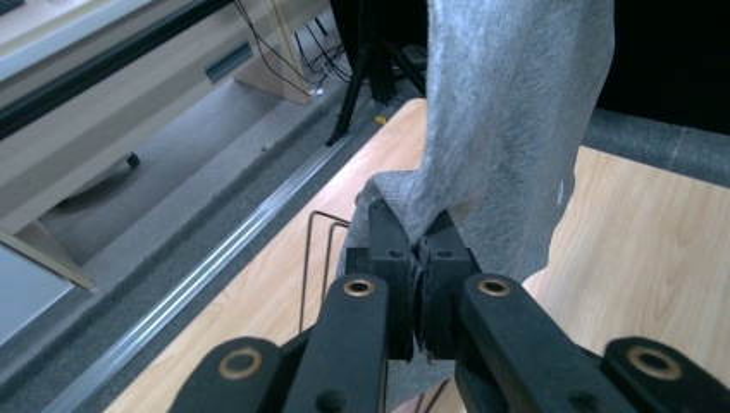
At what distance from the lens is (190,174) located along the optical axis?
1.598 m

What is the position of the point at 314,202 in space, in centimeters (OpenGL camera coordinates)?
(-8.2, 0.7, -59.4)

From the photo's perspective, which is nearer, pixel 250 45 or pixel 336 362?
pixel 336 362

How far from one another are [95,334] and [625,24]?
75.52 inches

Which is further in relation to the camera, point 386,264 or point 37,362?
point 37,362

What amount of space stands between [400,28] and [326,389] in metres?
1.710

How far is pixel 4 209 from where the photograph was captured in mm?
1048

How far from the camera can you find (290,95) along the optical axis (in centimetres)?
179.3

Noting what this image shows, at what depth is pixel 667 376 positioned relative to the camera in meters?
0.050

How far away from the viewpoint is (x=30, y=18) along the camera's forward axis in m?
0.991

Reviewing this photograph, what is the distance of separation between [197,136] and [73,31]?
0.794m

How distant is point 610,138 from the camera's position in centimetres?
133.4

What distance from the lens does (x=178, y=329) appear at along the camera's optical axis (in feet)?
3.831

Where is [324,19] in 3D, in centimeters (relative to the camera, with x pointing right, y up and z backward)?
(-24.7, 111.4, -221.8)

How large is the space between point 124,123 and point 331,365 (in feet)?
4.640

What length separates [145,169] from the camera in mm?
1674

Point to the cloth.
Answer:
[508,110]

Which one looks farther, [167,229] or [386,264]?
[167,229]
